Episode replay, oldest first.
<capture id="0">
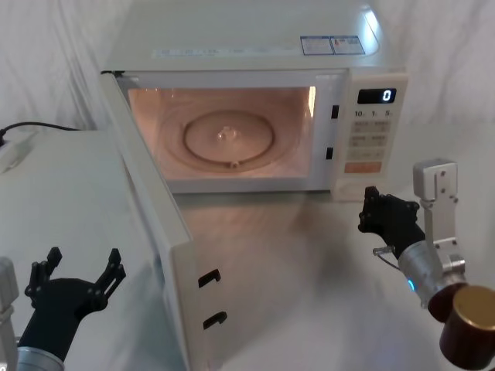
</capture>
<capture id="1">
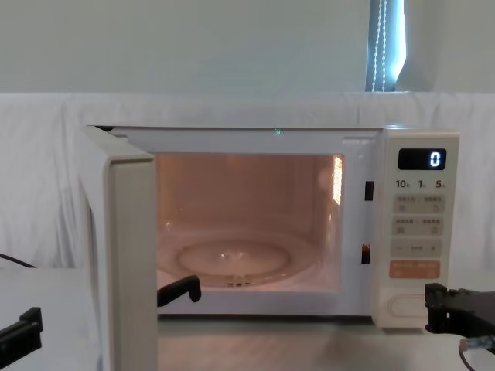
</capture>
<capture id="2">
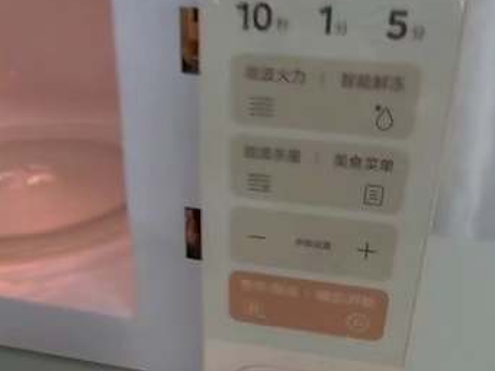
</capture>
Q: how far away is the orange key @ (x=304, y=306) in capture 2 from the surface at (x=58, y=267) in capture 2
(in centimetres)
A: Looks like 15.8 cm.
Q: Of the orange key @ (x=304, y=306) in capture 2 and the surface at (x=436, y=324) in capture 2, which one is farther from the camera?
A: The surface at (x=436, y=324) in capture 2 is farther.
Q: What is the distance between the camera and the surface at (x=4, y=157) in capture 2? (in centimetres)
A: 44.6 cm from the camera.
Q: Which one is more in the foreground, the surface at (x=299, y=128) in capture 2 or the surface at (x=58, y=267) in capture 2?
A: I'd say the surface at (x=299, y=128) in capture 2.
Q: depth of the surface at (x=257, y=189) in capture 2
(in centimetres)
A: Approximately 19.6 cm.
